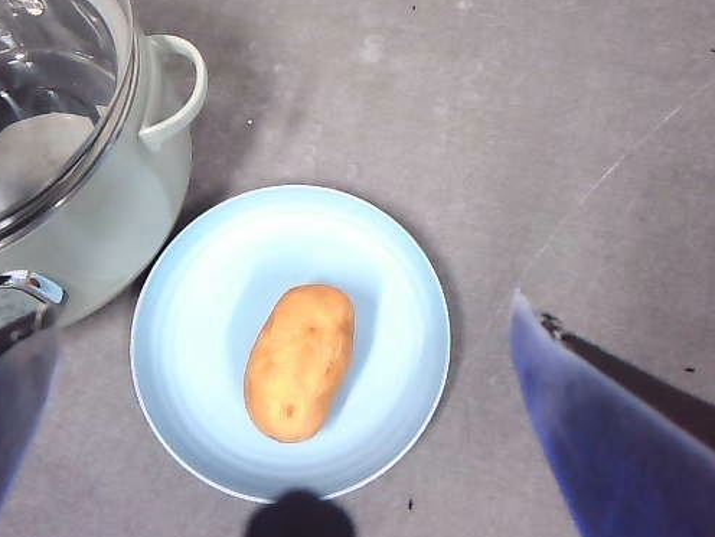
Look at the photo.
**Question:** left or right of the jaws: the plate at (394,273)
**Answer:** Right.

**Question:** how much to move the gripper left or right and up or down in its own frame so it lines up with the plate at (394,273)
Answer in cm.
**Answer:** 7cm right, 13cm down.

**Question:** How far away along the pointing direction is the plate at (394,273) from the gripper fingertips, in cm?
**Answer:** 27cm.

